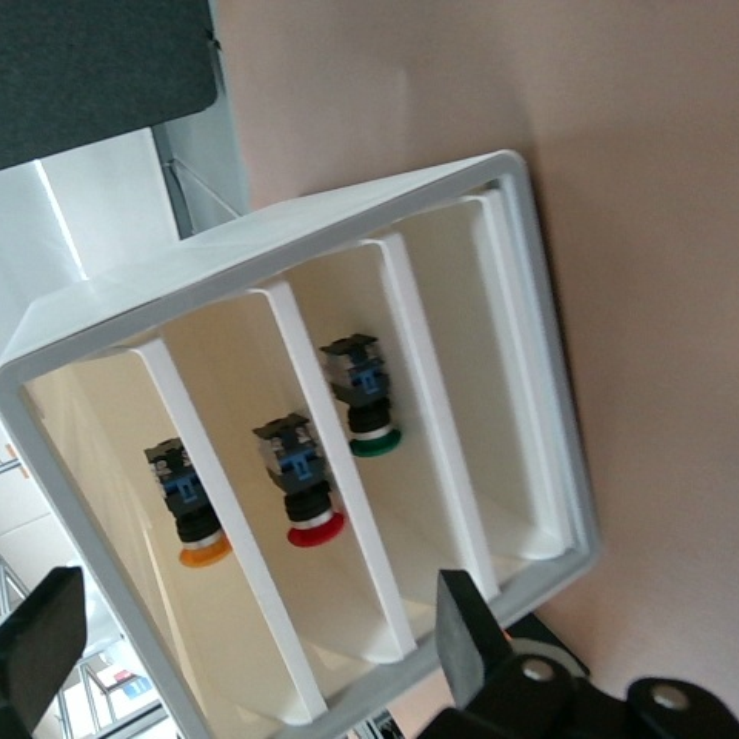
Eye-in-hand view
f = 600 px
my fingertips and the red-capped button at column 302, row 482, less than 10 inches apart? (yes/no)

yes

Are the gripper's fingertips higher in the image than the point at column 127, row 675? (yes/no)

yes

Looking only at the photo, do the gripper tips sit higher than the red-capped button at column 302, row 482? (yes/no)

no

